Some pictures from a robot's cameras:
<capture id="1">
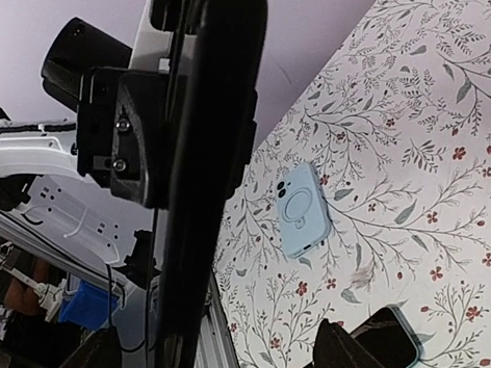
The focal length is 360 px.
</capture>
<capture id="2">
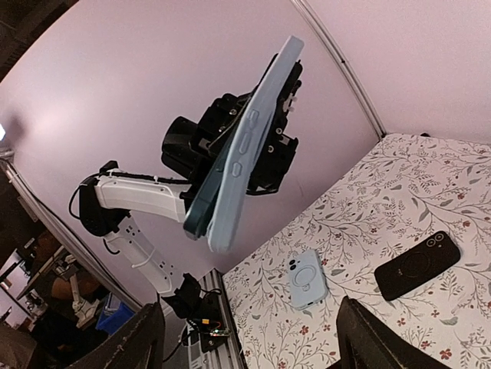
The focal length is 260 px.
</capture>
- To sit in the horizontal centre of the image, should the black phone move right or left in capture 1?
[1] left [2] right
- [1] left
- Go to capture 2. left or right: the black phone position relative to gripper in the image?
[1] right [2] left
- [1] right
